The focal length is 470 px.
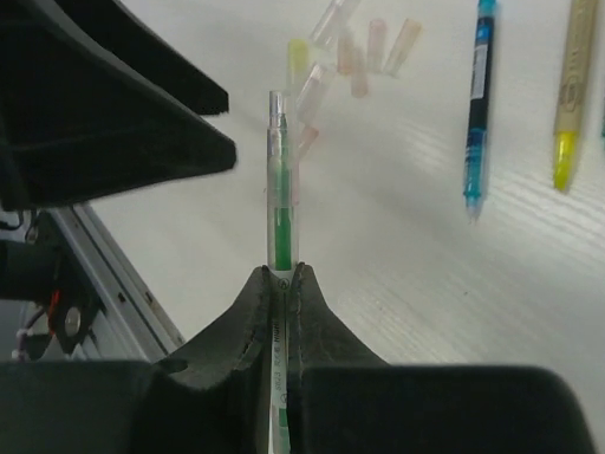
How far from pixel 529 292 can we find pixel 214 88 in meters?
0.19

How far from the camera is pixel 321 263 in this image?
289 mm

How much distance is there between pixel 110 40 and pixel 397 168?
0.17 metres

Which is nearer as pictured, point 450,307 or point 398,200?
point 450,307

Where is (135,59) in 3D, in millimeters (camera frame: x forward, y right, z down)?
(238, -86, -87)

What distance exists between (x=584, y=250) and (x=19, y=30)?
0.23 m

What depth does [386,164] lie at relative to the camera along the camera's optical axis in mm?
271

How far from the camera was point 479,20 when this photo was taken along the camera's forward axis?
244 mm

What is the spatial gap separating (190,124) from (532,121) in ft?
0.52

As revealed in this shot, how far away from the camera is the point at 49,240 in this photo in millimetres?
535

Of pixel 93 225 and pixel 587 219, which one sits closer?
pixel 587 219

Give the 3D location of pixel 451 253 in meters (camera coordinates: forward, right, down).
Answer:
(0.236, 0.075, 0.013)

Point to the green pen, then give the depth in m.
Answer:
(280, 233), 0.139 m

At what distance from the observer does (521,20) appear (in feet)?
0.77

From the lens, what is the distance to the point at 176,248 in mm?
392

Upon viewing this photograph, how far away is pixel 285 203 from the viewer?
0.14 metres

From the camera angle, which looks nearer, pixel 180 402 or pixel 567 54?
pixel 180 402

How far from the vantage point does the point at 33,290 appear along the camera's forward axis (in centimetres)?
48.1

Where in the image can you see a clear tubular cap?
[278,135]
